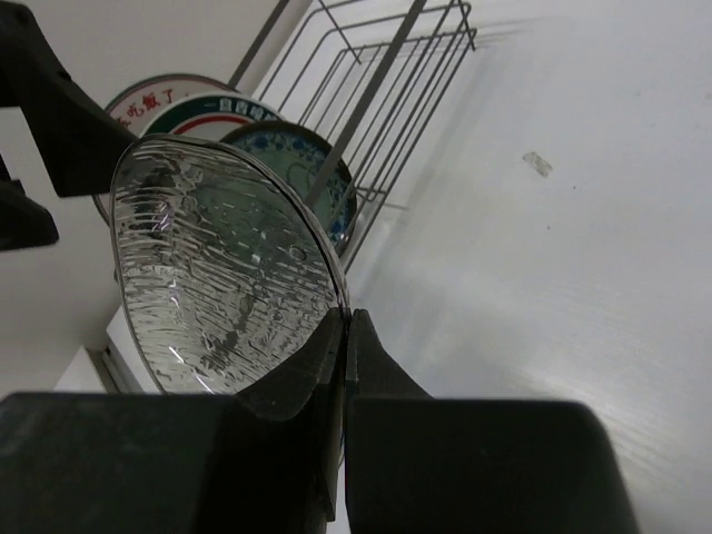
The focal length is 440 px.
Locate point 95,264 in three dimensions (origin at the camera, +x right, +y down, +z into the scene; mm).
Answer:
(-419, 1, 670)

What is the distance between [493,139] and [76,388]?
66.9 cm

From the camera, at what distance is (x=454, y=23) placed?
0.488 metres

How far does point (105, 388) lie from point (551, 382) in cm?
58.2

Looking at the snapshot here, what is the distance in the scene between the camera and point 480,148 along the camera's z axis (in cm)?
38.8

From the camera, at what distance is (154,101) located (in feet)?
1.421

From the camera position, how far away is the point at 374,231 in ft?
1.380

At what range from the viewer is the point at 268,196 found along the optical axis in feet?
0.520

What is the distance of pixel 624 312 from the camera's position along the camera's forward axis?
0.864ft

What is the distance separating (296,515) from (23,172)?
0.708m

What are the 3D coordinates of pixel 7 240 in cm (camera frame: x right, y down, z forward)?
(-12.6, -0.8, 15.2)

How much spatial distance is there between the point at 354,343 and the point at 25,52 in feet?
0.747

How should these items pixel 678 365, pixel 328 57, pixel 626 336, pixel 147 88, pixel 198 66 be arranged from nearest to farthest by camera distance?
1. pixel 678 365
2. pixel 626 336
3. pixel 147 88
4. pixel 328 57
5. pixel 198 66

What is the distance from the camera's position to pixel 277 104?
0.661 m

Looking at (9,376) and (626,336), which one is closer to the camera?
(626,336)

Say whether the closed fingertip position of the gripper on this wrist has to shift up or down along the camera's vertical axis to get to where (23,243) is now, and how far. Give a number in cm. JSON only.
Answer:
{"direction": "up", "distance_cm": 2.6}

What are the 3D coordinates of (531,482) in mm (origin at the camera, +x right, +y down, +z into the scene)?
(11, 15, 30)

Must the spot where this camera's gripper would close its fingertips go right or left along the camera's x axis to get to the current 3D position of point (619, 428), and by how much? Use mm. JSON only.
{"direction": "right", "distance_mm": 146}

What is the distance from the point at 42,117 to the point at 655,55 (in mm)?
405

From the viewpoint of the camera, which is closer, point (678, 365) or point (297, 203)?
point (297, 203)

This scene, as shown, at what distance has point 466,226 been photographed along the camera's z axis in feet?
1.181

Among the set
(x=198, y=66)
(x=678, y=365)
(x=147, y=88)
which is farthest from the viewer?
(x=198, y=66)

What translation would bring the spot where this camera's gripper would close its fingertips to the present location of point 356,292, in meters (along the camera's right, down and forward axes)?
(-0.003, 0.007, 0.252)

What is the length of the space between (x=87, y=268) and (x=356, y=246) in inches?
19.10

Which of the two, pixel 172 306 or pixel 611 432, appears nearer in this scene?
pixel 172 306

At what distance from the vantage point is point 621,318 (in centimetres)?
26.2

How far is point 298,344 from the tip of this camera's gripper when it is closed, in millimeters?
35
